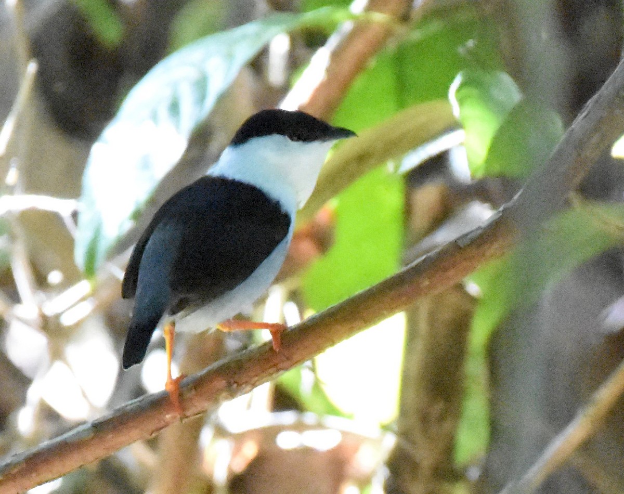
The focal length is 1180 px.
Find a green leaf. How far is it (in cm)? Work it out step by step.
Pixel: (165, 127)
Opposite edges: (75, 256), (324, 9)
Apparent span = sqrt((324 - 75)^2 + (256 - 9)^2) = 351 px
Actual span: about 11.4 cm
Depth = focal length * actual span / apparent span = 1180 * 11.4 / 351 = 38.3 cm
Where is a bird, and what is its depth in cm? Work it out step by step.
Pixel: (224, 236)
Opposite edges: (127, 368), (311, 116)
Apparent span = sqrt((311 - 127)^2 + (368 - 116)^2) = 312 px
Actual span: about 10.3 cm
Depth = focal length * actual span / apparent span = 1180 * 10.3 / 312 = 39.0 cm
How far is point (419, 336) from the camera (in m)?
0.42
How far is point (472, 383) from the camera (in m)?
0.43
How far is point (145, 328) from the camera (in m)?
0.35
